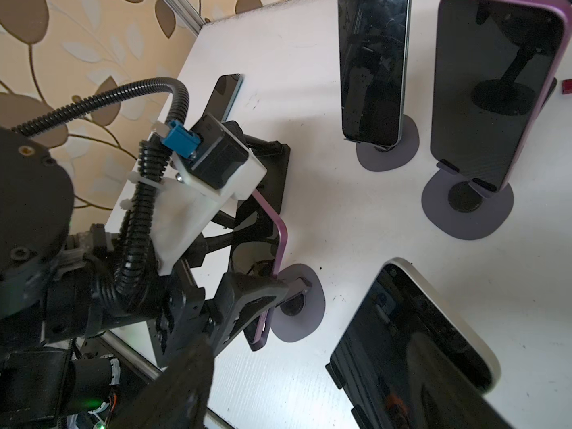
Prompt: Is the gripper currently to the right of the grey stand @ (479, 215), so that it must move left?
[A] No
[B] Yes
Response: A

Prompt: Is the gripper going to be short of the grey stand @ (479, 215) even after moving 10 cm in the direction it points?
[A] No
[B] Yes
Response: B

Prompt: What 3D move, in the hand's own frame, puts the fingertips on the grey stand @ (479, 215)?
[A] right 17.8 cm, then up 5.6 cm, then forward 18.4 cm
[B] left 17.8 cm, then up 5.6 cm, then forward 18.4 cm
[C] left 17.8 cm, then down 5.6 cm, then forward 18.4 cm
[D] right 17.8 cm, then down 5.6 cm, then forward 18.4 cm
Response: D

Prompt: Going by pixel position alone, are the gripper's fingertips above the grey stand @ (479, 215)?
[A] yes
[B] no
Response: B

